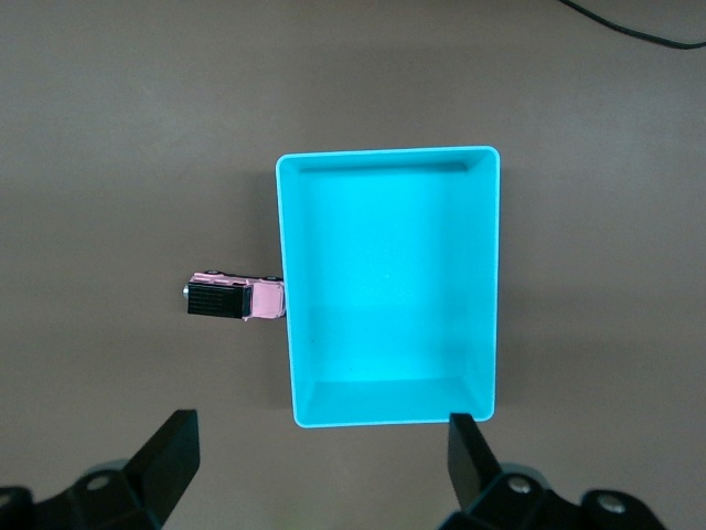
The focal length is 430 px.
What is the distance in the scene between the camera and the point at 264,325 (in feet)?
1.935

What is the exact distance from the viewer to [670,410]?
1.986 feet

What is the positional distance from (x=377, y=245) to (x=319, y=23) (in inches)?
11.25

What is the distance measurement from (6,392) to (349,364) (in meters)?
0.492

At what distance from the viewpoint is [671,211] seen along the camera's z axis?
56.1 cm

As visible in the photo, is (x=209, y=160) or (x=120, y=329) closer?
(x=209, y=160)

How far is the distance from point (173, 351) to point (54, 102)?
359mm

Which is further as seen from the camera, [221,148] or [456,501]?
[456,501]

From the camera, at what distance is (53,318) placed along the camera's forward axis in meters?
0.587

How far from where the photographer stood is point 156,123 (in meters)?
0.546

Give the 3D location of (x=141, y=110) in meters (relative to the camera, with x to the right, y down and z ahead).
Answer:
(-0.274, -0.200, 0.543)

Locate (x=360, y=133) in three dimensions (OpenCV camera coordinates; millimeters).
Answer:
(6, -171, 547)

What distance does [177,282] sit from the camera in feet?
1.904

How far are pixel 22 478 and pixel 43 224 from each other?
37.9 cm

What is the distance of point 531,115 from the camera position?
542 mm

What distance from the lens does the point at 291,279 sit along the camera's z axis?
0.508 metres

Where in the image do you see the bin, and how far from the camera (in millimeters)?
(485, 287), 495 millimeters
